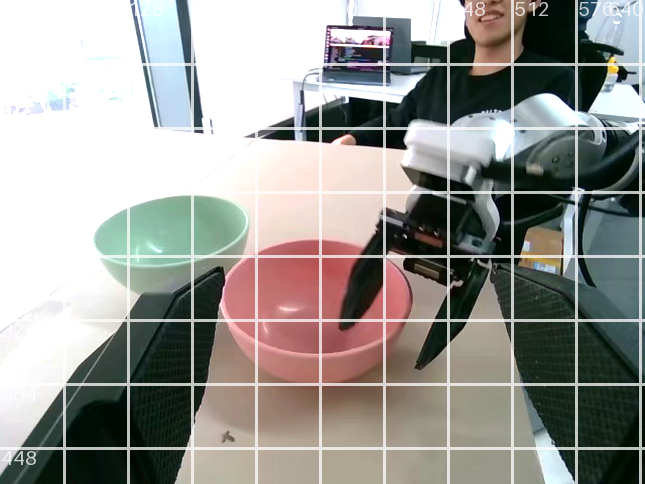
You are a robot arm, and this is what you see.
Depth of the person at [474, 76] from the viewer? roughly 89.8 centimetres
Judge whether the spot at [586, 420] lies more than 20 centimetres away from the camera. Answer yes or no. no
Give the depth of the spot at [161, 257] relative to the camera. roughly 37.7 centimetres
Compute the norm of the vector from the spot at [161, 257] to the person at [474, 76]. roughly 82.5 centimetres
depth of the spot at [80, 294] roughly 34.7 centimetres
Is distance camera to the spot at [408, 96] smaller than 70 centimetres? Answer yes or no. no
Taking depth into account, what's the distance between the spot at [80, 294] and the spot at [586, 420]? roughly 38.1 centimetres
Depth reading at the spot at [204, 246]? roughly 38.9 centimetres
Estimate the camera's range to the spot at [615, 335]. roughly 6.4 centimetres
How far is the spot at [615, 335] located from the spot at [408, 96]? roughly 110.2 centimetres
